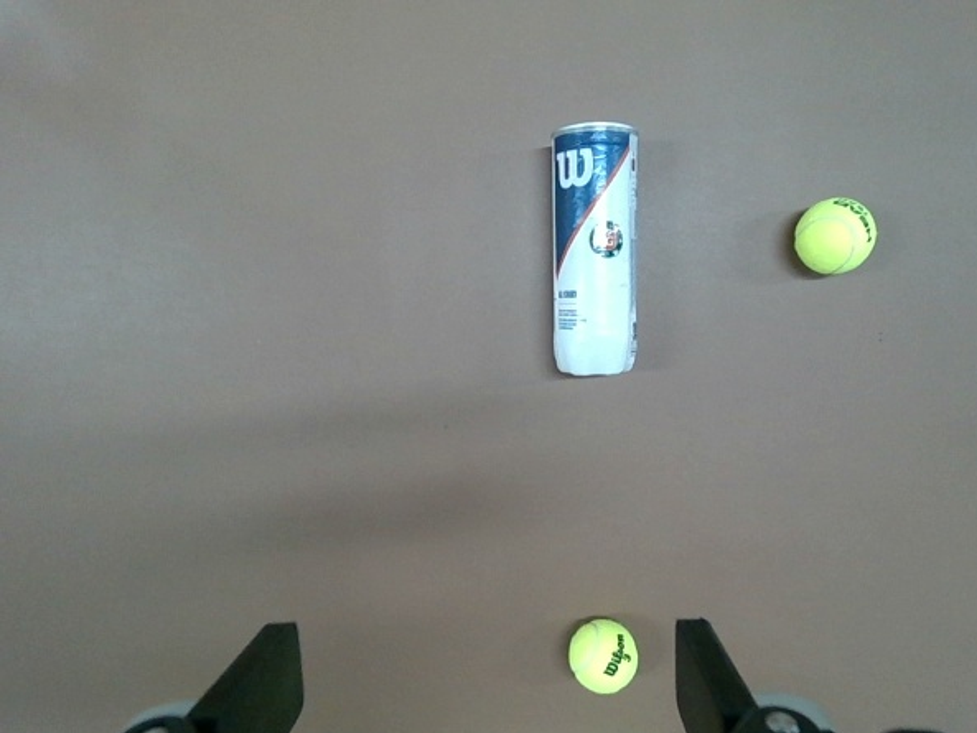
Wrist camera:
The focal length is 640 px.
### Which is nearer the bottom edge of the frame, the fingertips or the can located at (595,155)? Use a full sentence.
The fingertips are closer to the bottom edge than the can located at (595,155).

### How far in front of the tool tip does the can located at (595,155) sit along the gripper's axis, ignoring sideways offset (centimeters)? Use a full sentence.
The forward offset of the can located at (595,155) from the gripper's fingertips along the gripper's pointing direction is 39 centimeters.

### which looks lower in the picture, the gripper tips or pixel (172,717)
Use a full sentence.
Pixel (172,717) is lower in the picture.

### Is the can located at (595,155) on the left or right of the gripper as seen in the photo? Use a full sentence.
The can located at (595,155) is positioned to the gripper's right.

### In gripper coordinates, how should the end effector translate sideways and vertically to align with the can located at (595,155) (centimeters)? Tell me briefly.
The gripper should go 7 centimeters right and 22 centimeters up.

